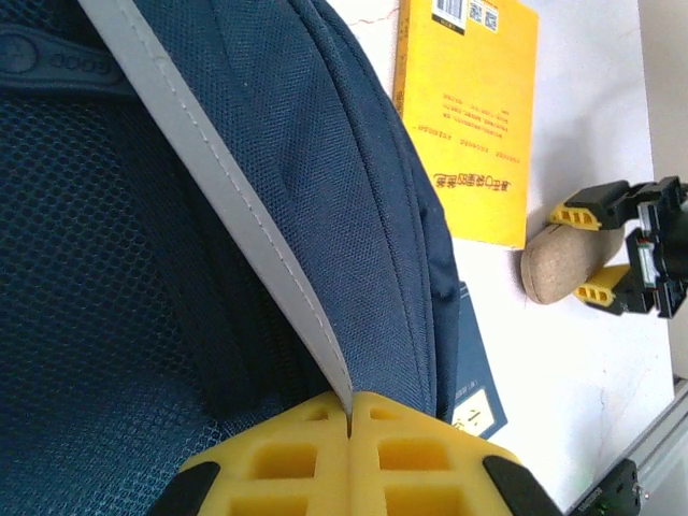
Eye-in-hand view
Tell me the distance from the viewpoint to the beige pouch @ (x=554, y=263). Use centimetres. 36.1
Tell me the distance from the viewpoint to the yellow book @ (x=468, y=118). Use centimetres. 32.4
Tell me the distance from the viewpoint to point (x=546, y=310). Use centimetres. 41.0
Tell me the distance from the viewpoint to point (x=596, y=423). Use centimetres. 46.6
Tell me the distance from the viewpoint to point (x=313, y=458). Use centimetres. 7.1
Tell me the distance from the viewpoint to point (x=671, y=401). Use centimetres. 58.4
